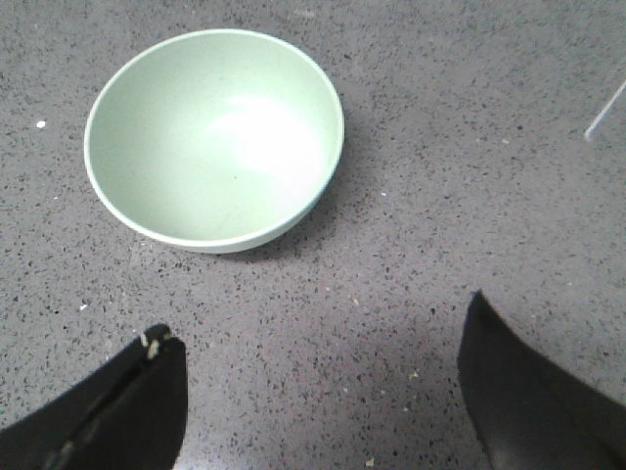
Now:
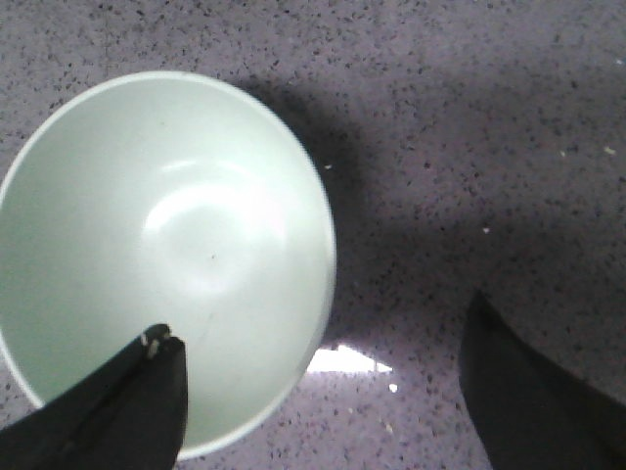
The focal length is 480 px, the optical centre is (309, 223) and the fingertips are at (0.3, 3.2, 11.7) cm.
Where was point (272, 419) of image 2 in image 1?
[264, 294]
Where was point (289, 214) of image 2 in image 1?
[305, 152]
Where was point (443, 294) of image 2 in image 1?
[399, 215]
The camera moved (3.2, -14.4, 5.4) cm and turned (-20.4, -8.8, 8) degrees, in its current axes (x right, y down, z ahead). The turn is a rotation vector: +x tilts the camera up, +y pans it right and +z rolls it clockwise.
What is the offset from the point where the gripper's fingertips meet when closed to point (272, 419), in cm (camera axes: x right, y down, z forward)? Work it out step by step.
In image 1: (264, 294)
Lens distortion: small
With the camera's turn undone = (264, 294) rotated by (20.4, 8.8, -8) degrees = (337, 122)
Disparity in y = 122 - 419 = -297 px
Pixels from centre = 122 - 223 = -101 px
Depth = (focal length * move down - pixels from centre * move ahead) / disparity = (480 * (-14.4) - (-101) * 5.4) / (-297) = (-6912 - (-545.4)) / (-297) = -6366.6 / (-297) = 21.4 cm
Right of the camera = (x - centre x) * depth / focal length = (272 - 309) * 21.4 / 480 = -1.6 cm
Down from the camera = (y - centre y) * depth / focal length = (419 - 223) * 21.4 / 480 = 8.7 cm
From the fingertips = (right, down, depth) - fingertips = (-1.6, 8.7, 21.4) - (0.3, 3.2, 11.7) = (-1.9, 5.5, 9.7) cm
Between the fingers? no
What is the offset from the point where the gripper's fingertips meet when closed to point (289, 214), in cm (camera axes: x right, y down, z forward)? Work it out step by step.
In image 1: (305, 152)
Lens distortion: small
With the camera's turn undone = (305, 152) rotated by (20.4, 8.8, -8) degrees = (360, -47)
Disparity in y = -47 - 214 = -261 px
Pixels from centre = -47 - 223 = -270 px
Depth = (focal length * move down - pixels from centre * move ahead) / disparity = (480 * (-14.4) - (-270) * 5.4) / (-261) = (-6912 - (-1458)) / (-261) = -5454 / (-261) = 20.9 cm
Right of the camera = (x - centre x) * depth / focal length = (289 - 309) * 20.9 / 480 = -0.9 cm
Down from the camera = (y - centre y) * depth / focal length = (214 - 223) * 20.9 / 480 = -0.4 cm
From the fingertips = (right, down, depth) - fingertips = (-0.9, -0.4, 20.9) - (0.3, 3.2, 11.7) = (-1.2, -3.6, 9.2) cm
Between the fingers? no
